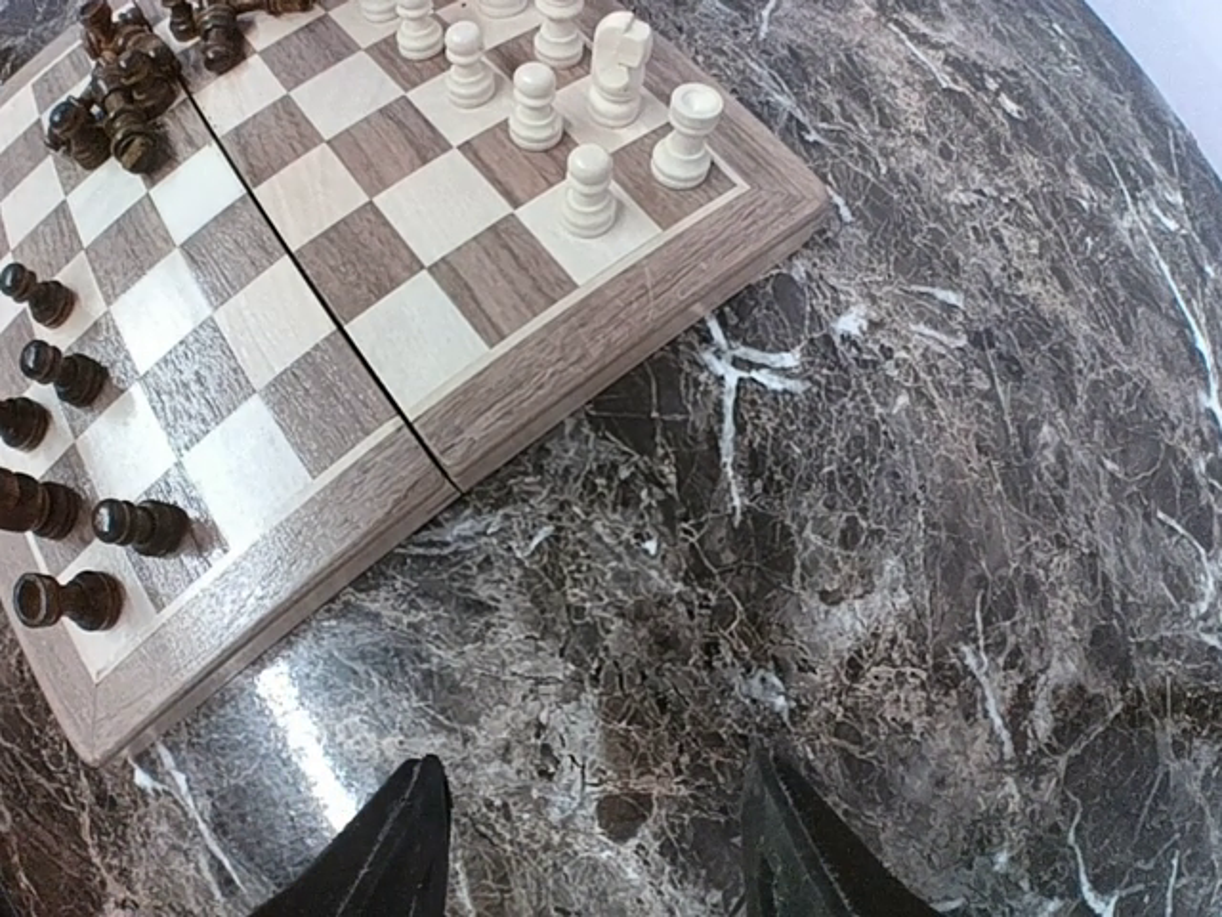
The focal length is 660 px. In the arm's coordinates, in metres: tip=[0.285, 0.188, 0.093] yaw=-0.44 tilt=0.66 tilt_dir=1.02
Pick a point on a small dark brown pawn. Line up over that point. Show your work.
Small dark brown pawn: at (35, 507)
Spot straight below the gripper: (571, 708)
Gap right in the picture ≈ -0.149 m
Gap up in the picture ≈ 0.047 m
Picture right, in the arm's axes = (cos(yaw), sin(yaw)) = (cos(-0.44), sin(-0.44)) = (0.905, -0.426)
Picture up, in the arm's axes = (-sin(yaw), cos(yaw)) = (0.426, 0.905)
Move = gap right · picture right + gap up · picture up = -0.149 · (0.905, -0.426) + 0.047 · (0.426, 0.905) = (-0.115, 0.106) m
New position = tip + move = (0.285, 0.188) + (-0.115, 0.106) = (0.170, 0.294) m
Length of the move = √((-0.115)² + 0.106²) = 0.156 m
Lined up before moving (within 0.02 m)? 0.156 ≥ 0.02, so no
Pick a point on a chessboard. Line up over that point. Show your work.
Chessboard: at (340, 306)
Spot straight below the gripper: (571, 708)
Gap right in the picture ≈ -0.065 m
Gap up in the picture ≈ 0.107 m
Picture right, in the arm's axes = (cos(yaw), sin(yaw)) = (cos(-0.44), sin(-0.44)) = (0.905, -0.426)
Picture up, in the arm's axes = (-sin(yaw), cos(yaw)) = (0.426, 0.905)
Move = gap right · picture right + gap up · picture up = -0.065 · (0.905, -0.426) + 0.107 · (0.426, 0.905) = (-0.013, 0.125) m
New position = tip + move = (0.285, 0.188) + (-0.013, 0.125) = (0.272, 0.313) m
Length of the move = √((-0.013)² + 0.125²) = 0.126 m
Lined up before moving (within 0.02 m)? 0.126 ≥ 0.02, so no
